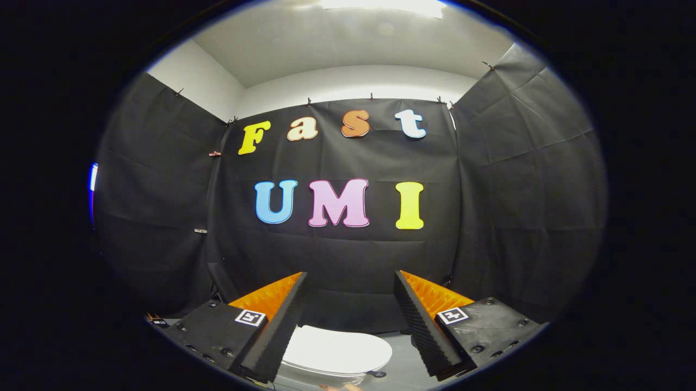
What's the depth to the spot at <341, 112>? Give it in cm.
115.6 centimetres
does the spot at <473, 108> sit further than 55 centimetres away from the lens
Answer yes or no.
yes
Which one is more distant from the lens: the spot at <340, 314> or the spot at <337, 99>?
the spot at <337, 99>
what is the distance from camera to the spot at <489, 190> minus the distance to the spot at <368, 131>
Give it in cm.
-35.7 centimetres
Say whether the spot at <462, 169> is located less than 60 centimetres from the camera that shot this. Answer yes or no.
no
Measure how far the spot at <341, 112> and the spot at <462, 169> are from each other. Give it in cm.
95.0 centimetres
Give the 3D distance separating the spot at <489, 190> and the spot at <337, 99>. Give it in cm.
133.3 centimetres
